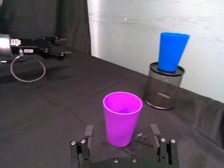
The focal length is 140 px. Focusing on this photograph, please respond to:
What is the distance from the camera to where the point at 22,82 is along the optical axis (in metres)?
0.426

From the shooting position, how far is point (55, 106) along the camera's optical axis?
331mm

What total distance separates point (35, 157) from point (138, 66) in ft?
2.577

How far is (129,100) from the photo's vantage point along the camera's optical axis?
25.0cm

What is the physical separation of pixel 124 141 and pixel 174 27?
66.1 centimetres

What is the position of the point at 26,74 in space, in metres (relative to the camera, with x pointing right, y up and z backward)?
(-0.300, 0.035, -0.482)

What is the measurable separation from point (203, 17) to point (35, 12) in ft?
2.742

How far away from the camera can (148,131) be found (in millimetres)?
279

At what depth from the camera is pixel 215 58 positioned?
613mm

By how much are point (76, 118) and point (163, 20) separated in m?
0.673

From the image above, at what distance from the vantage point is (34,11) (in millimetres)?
738

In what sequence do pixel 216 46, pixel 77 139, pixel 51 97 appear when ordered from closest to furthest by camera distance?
pixel 77 139 < pixel 51 97 < pixel 216 46

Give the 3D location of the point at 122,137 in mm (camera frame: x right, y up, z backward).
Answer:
(18, -88, -226)

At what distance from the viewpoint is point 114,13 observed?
90.2 centimetres

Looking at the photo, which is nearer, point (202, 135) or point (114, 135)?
point (114, 135)

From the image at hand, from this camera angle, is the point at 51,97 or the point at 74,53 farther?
the point at 74,53

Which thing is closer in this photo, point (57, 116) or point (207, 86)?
point (57, 116)

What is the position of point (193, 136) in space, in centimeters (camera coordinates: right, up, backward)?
(16.3, -10.5, -27.2)

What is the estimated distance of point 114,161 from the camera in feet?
0.335

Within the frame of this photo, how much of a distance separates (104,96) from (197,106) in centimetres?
25.4

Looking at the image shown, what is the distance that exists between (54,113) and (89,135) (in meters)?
0.197

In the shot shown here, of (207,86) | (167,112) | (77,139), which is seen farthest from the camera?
(207,86)

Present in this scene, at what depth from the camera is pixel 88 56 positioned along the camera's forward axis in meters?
0.719
